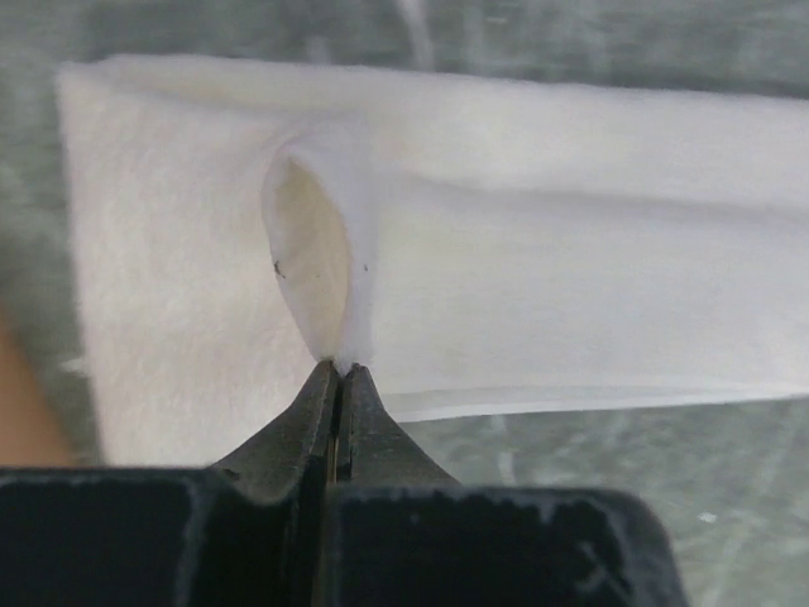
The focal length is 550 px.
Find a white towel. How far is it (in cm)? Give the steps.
Position in the image: (550, 247)
Endpoints: (482, 80), (482, 412)
Size in the image = 412 - 80 = 332 px
True size ≈ 15.9 cm
Distance = focal length · true size / size in the image = 550 · 15.9 / 332 = 26.3 cm
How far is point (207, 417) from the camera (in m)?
0.261
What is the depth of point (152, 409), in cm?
25.7
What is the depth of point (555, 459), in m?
0.301
